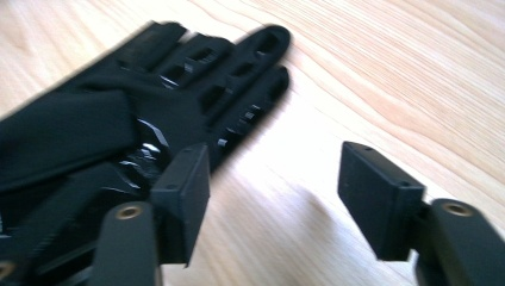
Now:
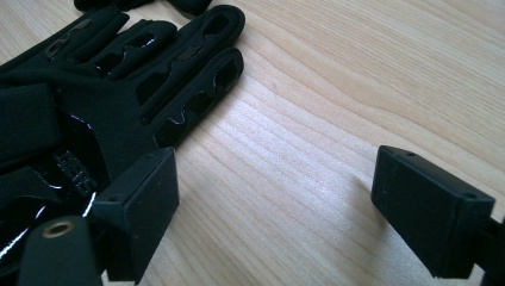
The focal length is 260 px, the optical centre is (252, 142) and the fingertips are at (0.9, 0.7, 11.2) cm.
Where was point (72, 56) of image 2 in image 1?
[140, 66]
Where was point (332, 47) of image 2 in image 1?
[368, 69]
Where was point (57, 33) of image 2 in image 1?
[125, 43]
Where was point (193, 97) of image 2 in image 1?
[248, 109]
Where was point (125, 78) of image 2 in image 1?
[189, 89]
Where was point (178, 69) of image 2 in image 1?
[234, 83]
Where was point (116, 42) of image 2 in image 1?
[178, 55]
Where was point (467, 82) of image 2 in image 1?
[490, 111]
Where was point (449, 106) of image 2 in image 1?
[473, 131]
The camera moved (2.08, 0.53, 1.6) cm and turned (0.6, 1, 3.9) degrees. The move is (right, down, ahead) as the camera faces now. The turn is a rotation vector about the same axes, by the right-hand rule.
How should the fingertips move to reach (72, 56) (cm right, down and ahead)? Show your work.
In image 1: (140, 66)
Lens distortion: small
Without the rotation = (140, 66) rotated by (-0.6, -1, -3.9) degrees = (130, 76)
Shift in x = 130 − 72 = 58 px
Pixels from centre = 130 − 252 = -122 px
Depth = (focal length × move right − pixels from centre × move ahead) / shift = (260 × 2.08 − (-122) × 1.6) / 58 = (540.8 − (-195.2)) / 58 = 736 / 58 = 12.7 cm
Right of the camera = (x − centre x) × depth / focal length = (72 − 252) × 12.7 / 260 = -8.8 cm
Down from the camera = (y − centre y) × depth / focal length = (56 − 142) × 12.7 / 260 = -4.2 cm
Offset = (right, down, depth) − fingertips = (-8.8, -4.2, 12.7) − (0.9, 0.7, 11.2) = (-9.7, -4.9, 1.5) cm
If I closed now, would that point be between the fingertips? no
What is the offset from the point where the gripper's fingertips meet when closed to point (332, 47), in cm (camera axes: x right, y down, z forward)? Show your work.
In image 1: (368, 69)
Lens distortion: small
Without the rotation = (368, 69) rotated by (-0.6, -1, -3.9) degrees = (357, 65)
Shift in x = 357 − 332 = 25 px
Pixels from centre = 357 − 252 = 105 px
Depth = (focal length × move right − pixels from centre × move ahead) / shift = (260 × 2.08 − 105 × 1.6) / 25 = (540.8 − 168) / 25 = 372.8 / 25 = 14.9 cm
Right of the camera = (x − centre x) × depth / focal length = (332 − 252) × 14.9 / 260 = 4.6 cm
Down from the camera = (y − centre y) × depth / focal length = (47 − 142) × 14.9 / 260 = -5.4 cm
Offset = (right, down, depth) − fingertips = (4.6, -5.4, 14.9) − (0.9, 0.7, 11.2) = (3.7, -6.1, 3.7) cm
If I closed now, would that point be between the fingertips? no
